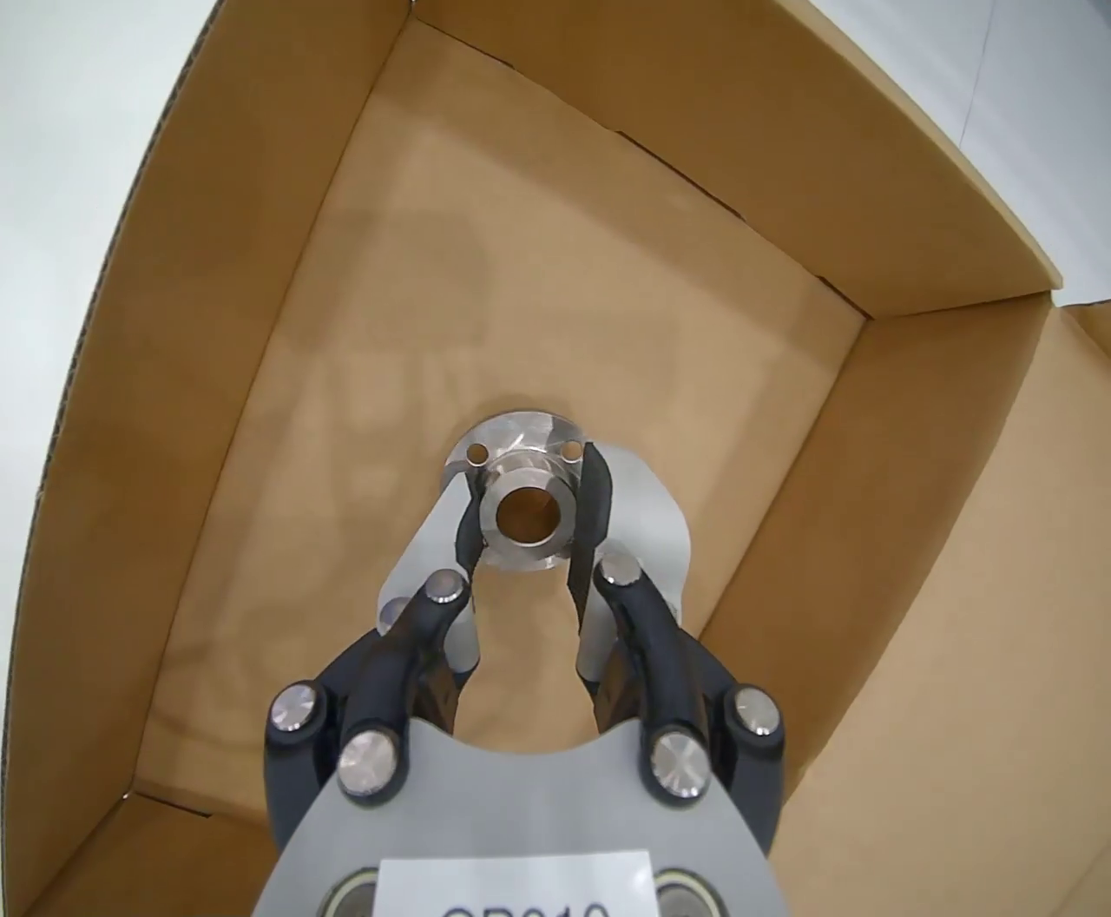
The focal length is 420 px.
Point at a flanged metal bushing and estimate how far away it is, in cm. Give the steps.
Pixel: (522, 517)
Opposite edges: (500, 568), (520, 411)
Size in pixels = sqrt((520 - 500)^2 + (568 - 411)^2) = 158 px
True size ≈ 5.4 cm
Distance from the camera = focal length * true size / size in pixels = 420 * 5.4 / 158 = 14.4 cm
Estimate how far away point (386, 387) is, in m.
0.144
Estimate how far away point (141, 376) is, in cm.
9.1
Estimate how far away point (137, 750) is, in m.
0.155
